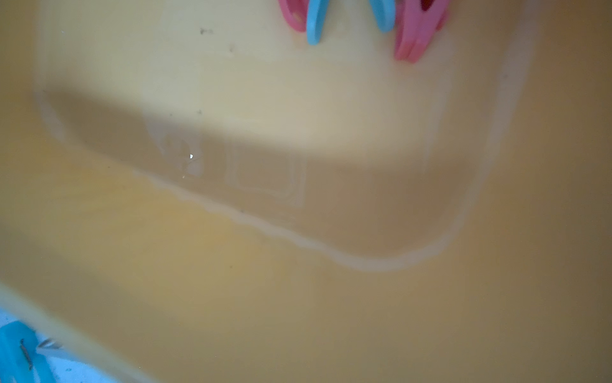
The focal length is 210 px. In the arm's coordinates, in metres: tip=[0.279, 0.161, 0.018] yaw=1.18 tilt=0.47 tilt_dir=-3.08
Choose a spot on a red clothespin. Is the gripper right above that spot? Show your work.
Red clothespin: pixel (421, 16)
Going straight down, the gripper lands at: (302, 309)
Error right in the image ≈ 0.042 m
Error up in the image ≈ 0.105 m
Image right, in the arm's axes = (cos(yaw), sin(yaw)) = (cos(1.18), sin(1.18)) = (0.381, 0.925)
Image up, in the arm's axes = (-sin(yaw), cos(yaw)) = (-0.925, 0.381)
Move = error right · image right + error up · image up = 0.042 · (0.381, 0.925) + 0.105 · (-0.925, 0.381) = (-0.081, 0.079) m
Target = tip + move = (0.279, 0.161) + (-0.081, 0.079) = (0.198, 0.240) m
Length of the move = √((-0.081)² + 0.079²) = 0.113 m
Lined up (within 0.02 m)? 0.113 ≥ 0.02, so no
